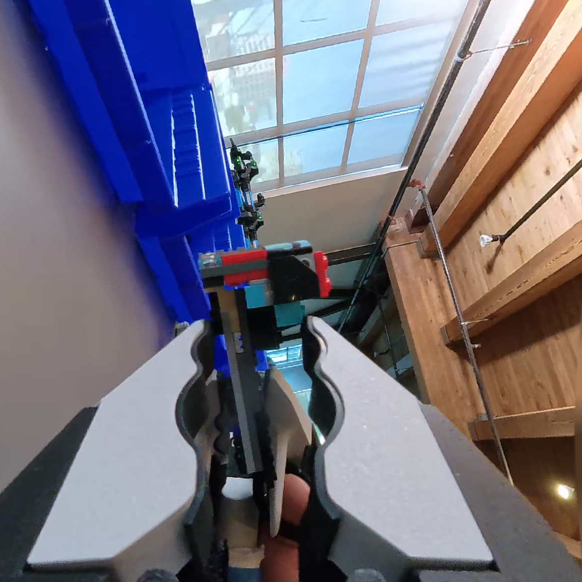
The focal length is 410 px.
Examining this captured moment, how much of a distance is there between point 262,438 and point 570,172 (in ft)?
12.906

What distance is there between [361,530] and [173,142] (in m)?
0.474

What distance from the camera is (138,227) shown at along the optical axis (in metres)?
0.419

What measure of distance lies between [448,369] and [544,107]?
2.779 metres

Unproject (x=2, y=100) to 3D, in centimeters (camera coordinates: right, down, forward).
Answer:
(-15.2, -9.5, 22.5)

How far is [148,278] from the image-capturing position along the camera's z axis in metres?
0.433

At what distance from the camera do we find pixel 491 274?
15.259 feet

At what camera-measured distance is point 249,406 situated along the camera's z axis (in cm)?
15.3

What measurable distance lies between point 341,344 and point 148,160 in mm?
295

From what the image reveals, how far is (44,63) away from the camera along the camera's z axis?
0.978 ft

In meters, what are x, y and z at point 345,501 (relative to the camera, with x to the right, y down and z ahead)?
(0.009, 0.038, 0.067)

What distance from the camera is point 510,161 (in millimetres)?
4120

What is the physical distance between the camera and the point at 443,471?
74mm

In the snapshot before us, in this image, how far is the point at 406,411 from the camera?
9.0 cm

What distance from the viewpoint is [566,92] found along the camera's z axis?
3.452 metres

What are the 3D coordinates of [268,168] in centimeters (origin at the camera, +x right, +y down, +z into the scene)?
(-26.2, -117.8, 454.3)
